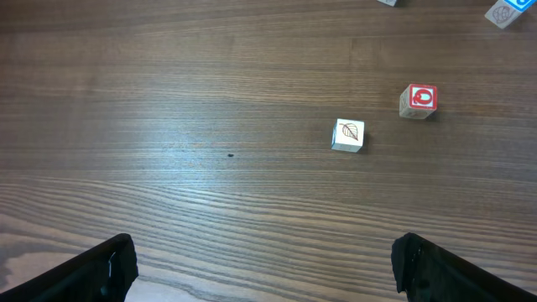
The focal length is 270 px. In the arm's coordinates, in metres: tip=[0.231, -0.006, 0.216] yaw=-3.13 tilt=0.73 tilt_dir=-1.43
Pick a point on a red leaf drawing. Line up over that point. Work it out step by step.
Red leaf drawing: pixel (349, 129)
Going straight down, the gripper lands at: (289, 232)
Error right in the image ~ 0.069 m
Error up in the image ~ 0.112 m
Image right, in the arm's axes = (cos(yaw), sin(yaw)) = (cos(-3.13), sin(-3.13)) = (-1.000, -0.012)
Image up, in the arm's axes = (-sin(yaw), cos(yaw)) = (0.012, -1.000)
Move = error right * image right + error up * image up = 0.069 * (-1.000, -0.012) + 0.112 * (0.012, -1.000) = (-0.068, -0.113) m
New position = tip + move = (0.231, -0.006) + (-0.068, -0.113) = (0.163, -0.119) m
Distance to move = sqrt((-0.068)**2 + (-0.113)**2) = 0.132 m
Lined up already (within 0.02 m)? 0.132 >= 0.02, so no
